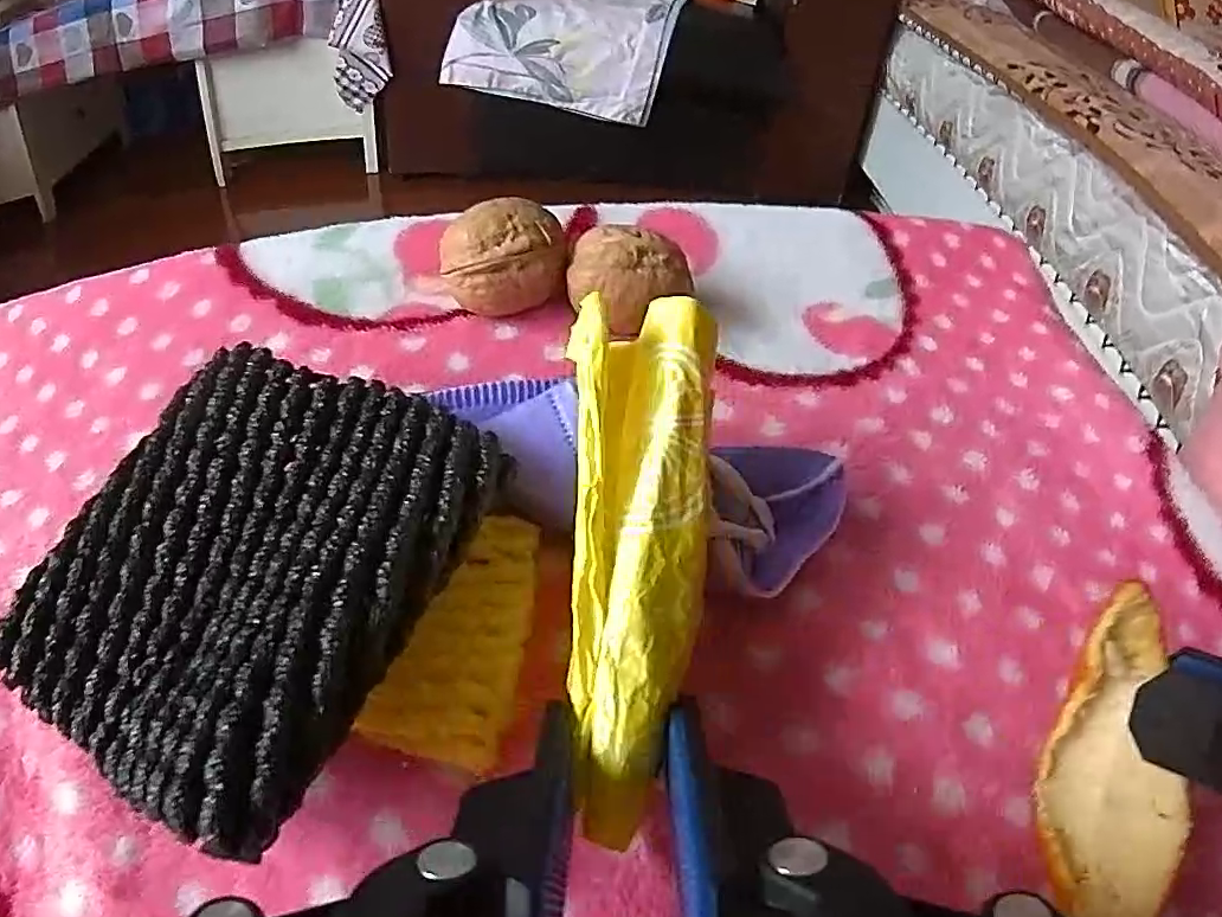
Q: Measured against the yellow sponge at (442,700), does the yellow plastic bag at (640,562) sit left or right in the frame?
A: right
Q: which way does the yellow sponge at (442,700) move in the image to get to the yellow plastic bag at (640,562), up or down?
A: up
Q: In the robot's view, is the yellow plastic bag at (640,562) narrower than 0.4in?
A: no
